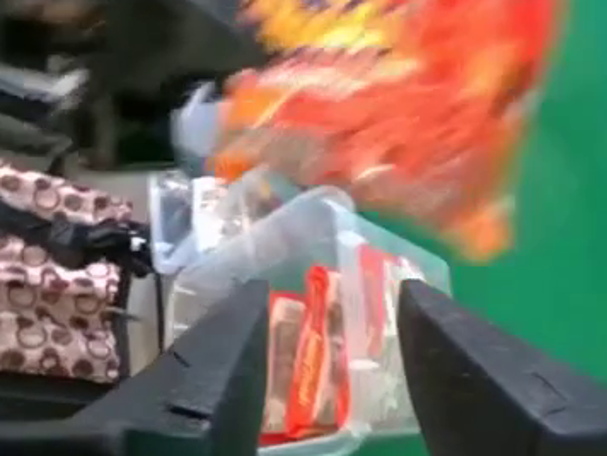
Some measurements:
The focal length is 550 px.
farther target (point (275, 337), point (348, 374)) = point (275, 337)
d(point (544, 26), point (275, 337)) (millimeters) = 351
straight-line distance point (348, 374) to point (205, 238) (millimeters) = 271
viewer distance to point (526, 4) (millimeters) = 175
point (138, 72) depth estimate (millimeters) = 251
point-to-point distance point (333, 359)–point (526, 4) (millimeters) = 313
